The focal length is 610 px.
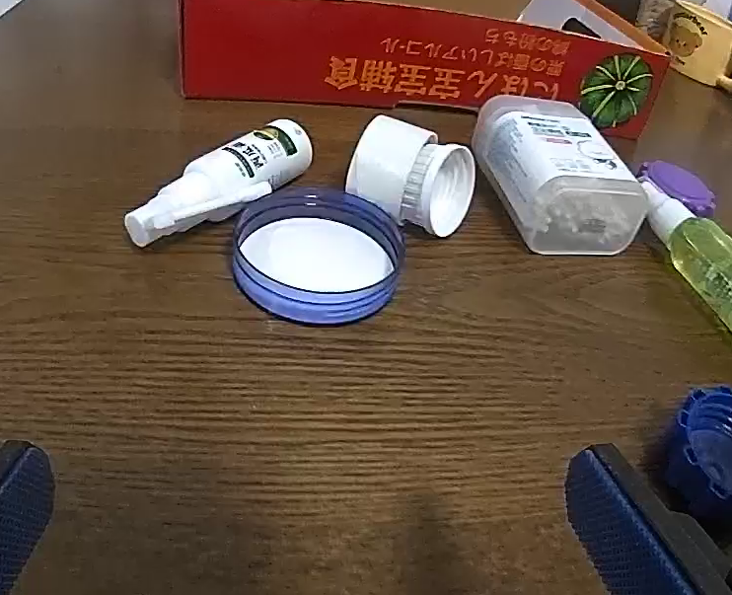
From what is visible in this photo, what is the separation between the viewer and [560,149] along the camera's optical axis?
0.878 ft

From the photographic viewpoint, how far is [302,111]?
34.6 cm

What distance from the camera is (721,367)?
237 mm

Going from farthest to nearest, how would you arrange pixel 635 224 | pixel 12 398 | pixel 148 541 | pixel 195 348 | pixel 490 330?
pixel 635 224, pixel 490 330, pixel 195 348, pixel 12 398, pixel 148 541

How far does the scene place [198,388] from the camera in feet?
0.62

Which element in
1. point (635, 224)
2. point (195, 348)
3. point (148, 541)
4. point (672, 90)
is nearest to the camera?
point (148, 541)

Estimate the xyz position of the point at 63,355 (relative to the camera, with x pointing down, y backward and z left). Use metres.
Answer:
(0.021, -0.189, 0.102)

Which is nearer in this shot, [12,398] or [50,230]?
[12,398]

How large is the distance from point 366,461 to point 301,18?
0.25 meters

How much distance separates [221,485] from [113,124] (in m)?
0.23

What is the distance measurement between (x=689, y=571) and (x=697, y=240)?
23.7 centimetres

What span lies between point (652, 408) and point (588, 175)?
10.6 cm

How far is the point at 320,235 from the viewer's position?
0.25 meters

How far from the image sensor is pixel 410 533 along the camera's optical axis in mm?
165

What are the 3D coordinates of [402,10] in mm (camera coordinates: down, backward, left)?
(-162, -318, -23)

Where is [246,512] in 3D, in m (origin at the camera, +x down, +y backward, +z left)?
(0.060, -0.161, 0.032)

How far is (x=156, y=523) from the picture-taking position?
152 mm

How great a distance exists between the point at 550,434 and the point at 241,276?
0.12 m

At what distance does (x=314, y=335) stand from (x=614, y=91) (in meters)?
0.29

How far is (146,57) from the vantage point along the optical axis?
0.39 m

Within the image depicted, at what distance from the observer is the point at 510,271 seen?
262mm

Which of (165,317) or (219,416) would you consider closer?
(219,416)

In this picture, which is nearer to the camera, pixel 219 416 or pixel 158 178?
pixel 219 416
